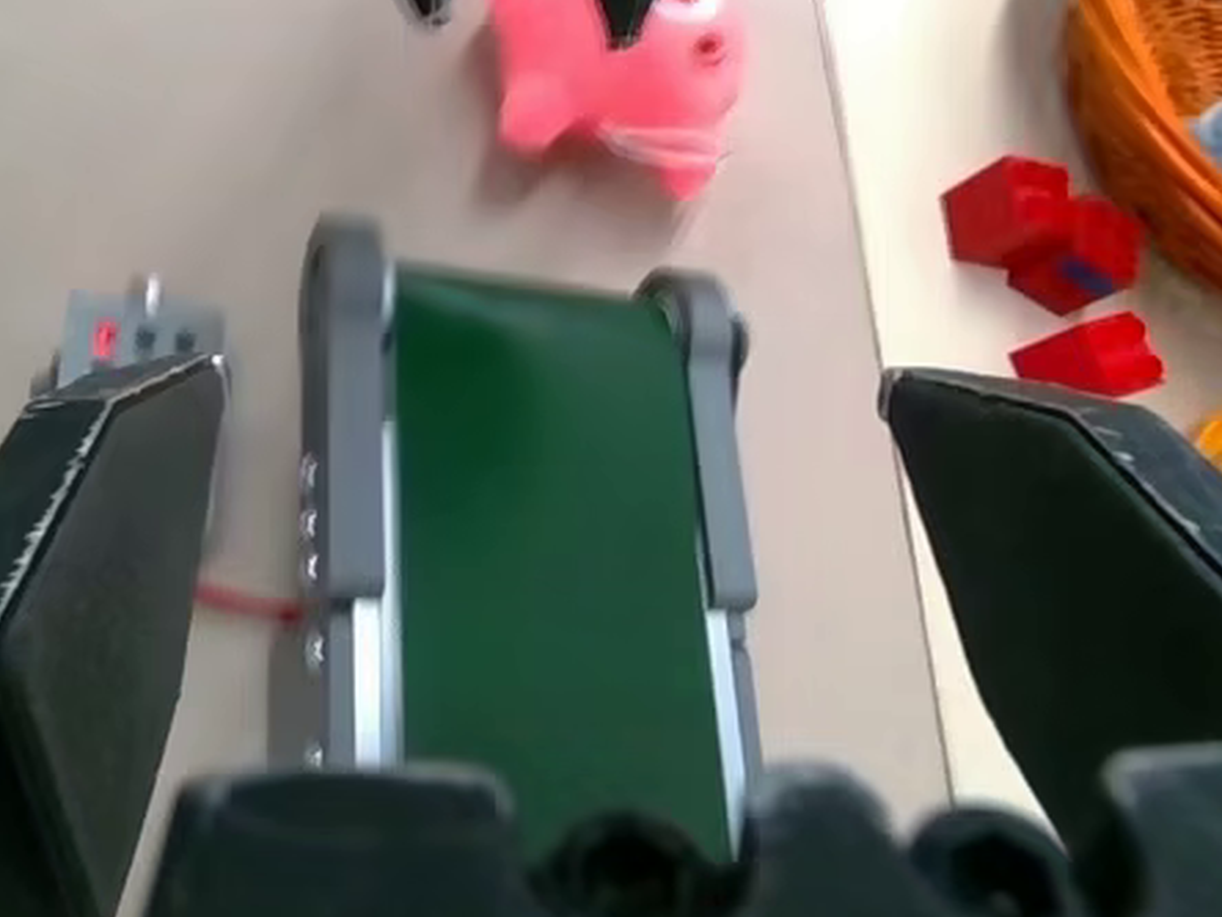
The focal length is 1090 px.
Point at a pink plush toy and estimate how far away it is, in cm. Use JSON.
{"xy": [656, 97], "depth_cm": 34.4}
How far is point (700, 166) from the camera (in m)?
0.357
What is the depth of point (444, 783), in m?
0.051
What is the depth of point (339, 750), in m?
0.221
